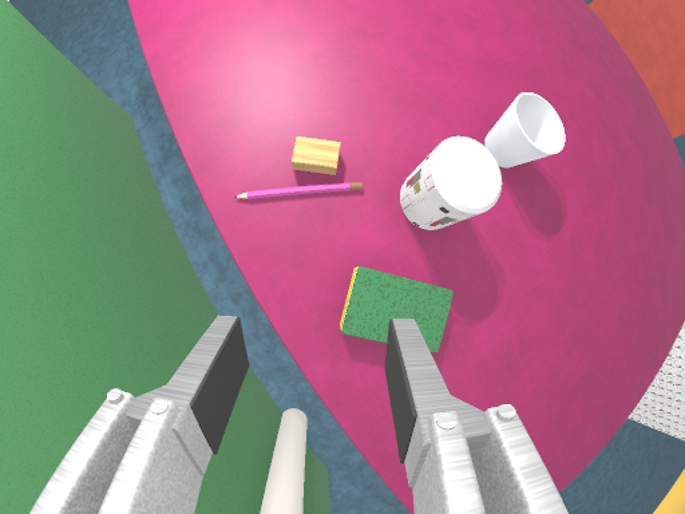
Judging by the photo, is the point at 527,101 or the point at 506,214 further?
the point at 506,214

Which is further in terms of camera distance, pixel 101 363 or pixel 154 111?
pixel 154 111

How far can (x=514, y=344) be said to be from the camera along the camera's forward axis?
0.349 meters

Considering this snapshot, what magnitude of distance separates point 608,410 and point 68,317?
93.9cm

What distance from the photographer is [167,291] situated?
657 millimetres

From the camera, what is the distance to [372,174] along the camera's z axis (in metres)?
0.345

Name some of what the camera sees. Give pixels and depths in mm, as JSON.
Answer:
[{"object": "pencil", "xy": [301, 190], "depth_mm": 328}, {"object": "cup", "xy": [535, 126], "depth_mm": 314}, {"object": "sponge", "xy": [394, 301], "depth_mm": 302}, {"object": "block", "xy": [316, 155], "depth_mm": 313}, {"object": "can", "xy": [451, 185], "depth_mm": 237}]

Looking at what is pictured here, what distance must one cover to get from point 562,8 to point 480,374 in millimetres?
874

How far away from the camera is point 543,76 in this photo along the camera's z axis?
385mm

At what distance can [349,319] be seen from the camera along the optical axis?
298 millimetres

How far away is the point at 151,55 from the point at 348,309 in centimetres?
48.5

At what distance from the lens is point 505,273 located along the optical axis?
0.353 metres

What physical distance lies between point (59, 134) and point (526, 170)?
0.897m

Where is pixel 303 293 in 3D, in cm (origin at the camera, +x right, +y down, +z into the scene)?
(-4.4, 4.1, 33.0)

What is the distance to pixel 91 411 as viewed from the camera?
0.822 ft

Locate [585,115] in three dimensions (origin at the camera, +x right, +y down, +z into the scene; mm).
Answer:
(461, -268, 390)

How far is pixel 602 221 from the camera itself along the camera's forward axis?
1.237 ft

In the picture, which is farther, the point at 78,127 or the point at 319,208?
the point at 78,127
